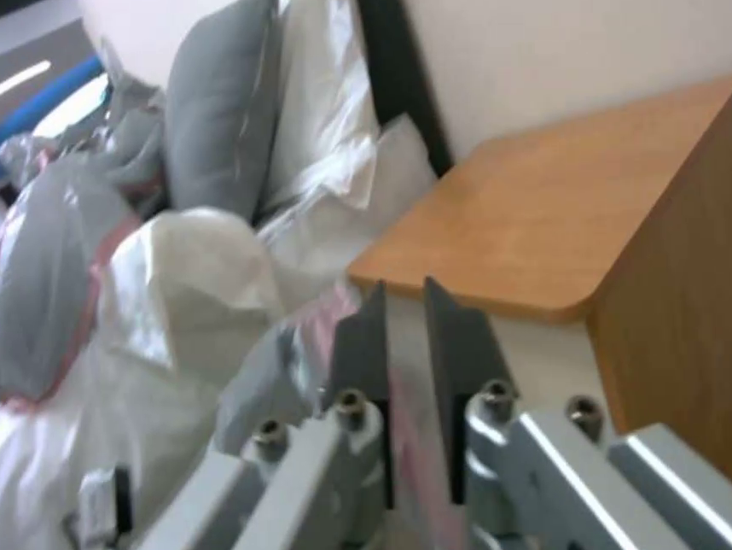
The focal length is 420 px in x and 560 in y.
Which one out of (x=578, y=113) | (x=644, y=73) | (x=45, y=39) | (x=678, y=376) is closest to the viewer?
(x=678, y=376)

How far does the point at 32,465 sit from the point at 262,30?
56.7 centimetres

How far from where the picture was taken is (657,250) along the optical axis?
34.5 centimetres

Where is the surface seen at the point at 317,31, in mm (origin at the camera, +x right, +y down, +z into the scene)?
(-86, -331, 746)

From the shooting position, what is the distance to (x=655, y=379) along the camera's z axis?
354 millimetres

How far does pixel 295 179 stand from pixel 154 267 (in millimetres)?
361

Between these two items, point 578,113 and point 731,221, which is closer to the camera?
point 731,221

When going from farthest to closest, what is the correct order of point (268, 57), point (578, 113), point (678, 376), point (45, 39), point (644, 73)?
1. point (45, 39)
2. point (268, 57)
3. point (578, 113)
4. point (644, 73)
5. point (678, 376)

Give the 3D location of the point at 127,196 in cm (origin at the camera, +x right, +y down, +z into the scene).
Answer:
(-43.0, -10.6, 75.5)

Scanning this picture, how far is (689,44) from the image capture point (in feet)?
1.532

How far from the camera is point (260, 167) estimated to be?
76.8 cm

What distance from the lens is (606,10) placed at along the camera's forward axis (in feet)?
1.705

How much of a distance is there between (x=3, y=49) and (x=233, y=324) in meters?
5.377

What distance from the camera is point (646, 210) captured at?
33.9 cm

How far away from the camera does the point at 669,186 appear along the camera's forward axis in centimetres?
35.1

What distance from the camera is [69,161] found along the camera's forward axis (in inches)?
22.10

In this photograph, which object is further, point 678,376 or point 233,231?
point 233,231

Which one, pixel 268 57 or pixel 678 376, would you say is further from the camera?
pixel 268 57

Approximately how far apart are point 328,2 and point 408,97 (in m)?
0.200

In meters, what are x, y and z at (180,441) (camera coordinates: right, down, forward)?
(-0.239, 0.161, 0.542)

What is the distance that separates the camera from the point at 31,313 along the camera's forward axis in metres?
0.497

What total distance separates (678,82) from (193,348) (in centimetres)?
65.5

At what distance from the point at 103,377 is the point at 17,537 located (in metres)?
0.152
